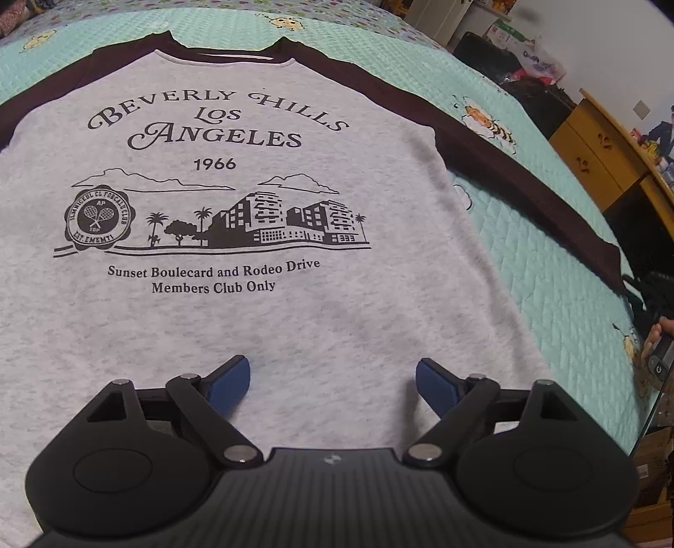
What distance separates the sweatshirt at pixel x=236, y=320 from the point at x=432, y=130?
about 0.267 m

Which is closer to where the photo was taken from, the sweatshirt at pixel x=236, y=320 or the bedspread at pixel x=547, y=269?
the sweatshirt

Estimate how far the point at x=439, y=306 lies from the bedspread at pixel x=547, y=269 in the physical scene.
about 0.183 m

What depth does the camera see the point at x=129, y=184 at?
about 0.159 m

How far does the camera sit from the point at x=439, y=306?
about 0.183 m

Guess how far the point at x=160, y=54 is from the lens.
about 0.248 m

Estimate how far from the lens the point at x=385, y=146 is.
about 0.260 m

